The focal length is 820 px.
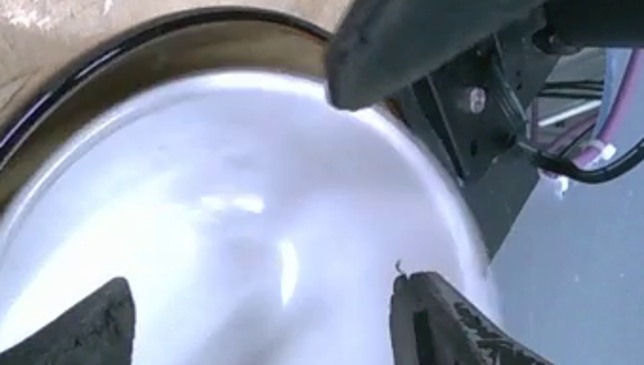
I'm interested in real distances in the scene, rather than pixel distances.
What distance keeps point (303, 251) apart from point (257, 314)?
18 millimetres

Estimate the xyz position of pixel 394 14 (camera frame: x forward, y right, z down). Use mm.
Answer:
(127, 11, -26)

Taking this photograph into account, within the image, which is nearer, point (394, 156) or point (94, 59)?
point (94, 59)

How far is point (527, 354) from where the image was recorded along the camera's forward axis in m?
0.11

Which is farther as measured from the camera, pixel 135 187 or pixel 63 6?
pixel 63 6

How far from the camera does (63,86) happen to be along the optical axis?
4.86 inches

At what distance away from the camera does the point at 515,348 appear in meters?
0.11

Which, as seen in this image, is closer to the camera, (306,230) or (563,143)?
(306,230)

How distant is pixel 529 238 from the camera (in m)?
0.37

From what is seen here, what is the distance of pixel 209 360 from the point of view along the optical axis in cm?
18.6

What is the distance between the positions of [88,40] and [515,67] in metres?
0.20

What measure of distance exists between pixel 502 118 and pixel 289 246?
0.17m

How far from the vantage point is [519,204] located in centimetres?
35.7

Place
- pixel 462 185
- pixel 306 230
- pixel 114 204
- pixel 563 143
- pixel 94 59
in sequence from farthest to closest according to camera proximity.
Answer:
pixel 563 143, pixel 462 185, pixel 306 230, pixel 114 204, pixel 94 59

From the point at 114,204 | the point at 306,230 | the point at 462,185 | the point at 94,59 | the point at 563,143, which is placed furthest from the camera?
the point at 563,143

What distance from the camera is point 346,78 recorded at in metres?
0.13

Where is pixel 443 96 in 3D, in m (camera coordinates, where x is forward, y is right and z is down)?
(0.300, 0.045, -0.032)

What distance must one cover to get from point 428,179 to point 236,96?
0.05 m

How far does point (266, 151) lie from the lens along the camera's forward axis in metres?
0.17

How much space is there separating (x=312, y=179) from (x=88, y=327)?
0.07 metres

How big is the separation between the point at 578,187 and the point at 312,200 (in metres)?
0.26

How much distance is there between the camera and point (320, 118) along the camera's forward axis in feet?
0.53

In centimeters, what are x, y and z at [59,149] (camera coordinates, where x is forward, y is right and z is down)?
(12.5, -4.0, -0.5)
